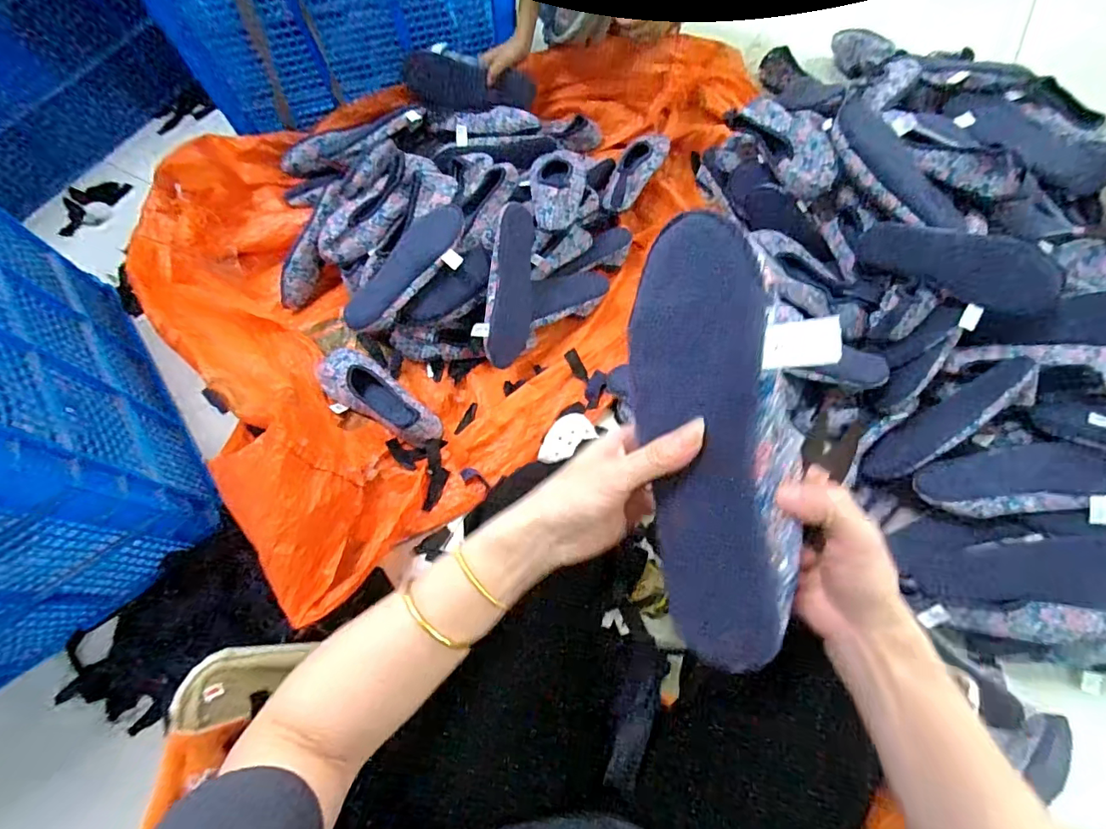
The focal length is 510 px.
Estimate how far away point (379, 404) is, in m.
0.858
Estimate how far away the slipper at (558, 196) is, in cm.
93.0
